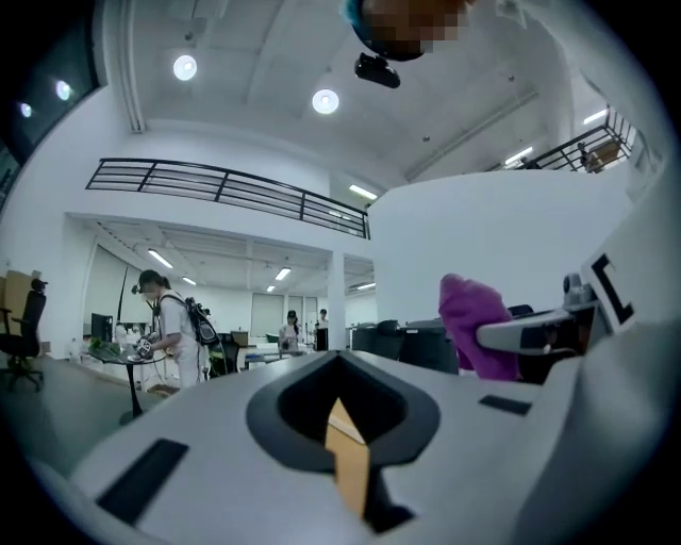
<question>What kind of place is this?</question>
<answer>It is a large, white-walled indoor workspace with a railed upper level.</answer>
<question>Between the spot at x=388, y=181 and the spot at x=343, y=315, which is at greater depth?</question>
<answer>Probably the spot at x=388, y=181.</answer>
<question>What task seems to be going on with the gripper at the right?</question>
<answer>holding a soft purple item</answer>
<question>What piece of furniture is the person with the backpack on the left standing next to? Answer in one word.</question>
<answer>table</answer>
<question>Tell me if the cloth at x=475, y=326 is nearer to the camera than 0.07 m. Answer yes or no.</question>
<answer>No.</answer>
